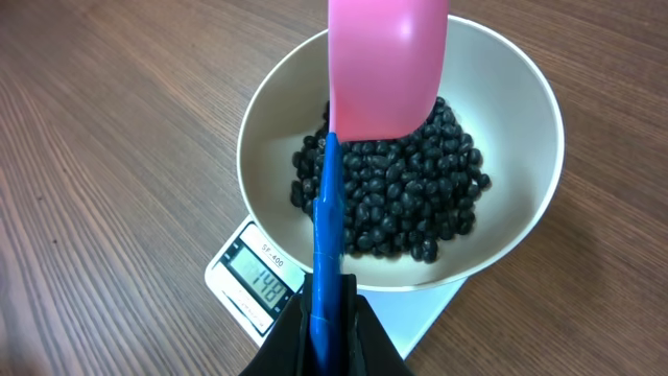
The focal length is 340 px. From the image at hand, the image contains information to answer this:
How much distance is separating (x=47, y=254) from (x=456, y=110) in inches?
15.58

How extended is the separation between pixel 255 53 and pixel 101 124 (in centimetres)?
19.4

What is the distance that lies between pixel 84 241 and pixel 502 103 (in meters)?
0.376

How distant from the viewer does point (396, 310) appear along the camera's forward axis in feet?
0.710

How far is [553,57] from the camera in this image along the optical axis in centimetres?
28.6

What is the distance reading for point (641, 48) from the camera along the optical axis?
27.2 cm

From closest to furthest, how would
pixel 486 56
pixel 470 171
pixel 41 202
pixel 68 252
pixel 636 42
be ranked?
pixel 486 56 < pixel 470 171 < pixel 636 42 < pixel 68 252 < pixel 41 202

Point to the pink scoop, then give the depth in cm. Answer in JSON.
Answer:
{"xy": [386, 63], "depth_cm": 10.4}

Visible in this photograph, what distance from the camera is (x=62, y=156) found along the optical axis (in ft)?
1.237

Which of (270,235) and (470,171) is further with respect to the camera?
(470,171)

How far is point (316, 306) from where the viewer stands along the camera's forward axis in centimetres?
7.4

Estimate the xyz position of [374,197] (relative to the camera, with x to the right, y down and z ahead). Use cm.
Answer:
(2.7, 0.6, 20.9)

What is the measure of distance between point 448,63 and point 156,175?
0.284m

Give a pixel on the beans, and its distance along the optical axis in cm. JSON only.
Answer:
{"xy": [397, 198], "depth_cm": 20.7}

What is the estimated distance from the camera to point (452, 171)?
0.697 ft

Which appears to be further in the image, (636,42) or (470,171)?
(636,42)

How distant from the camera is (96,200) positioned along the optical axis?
0.341 m

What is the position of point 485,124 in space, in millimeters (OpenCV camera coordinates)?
(101, -41, 219)

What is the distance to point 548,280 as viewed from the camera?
0.224 m
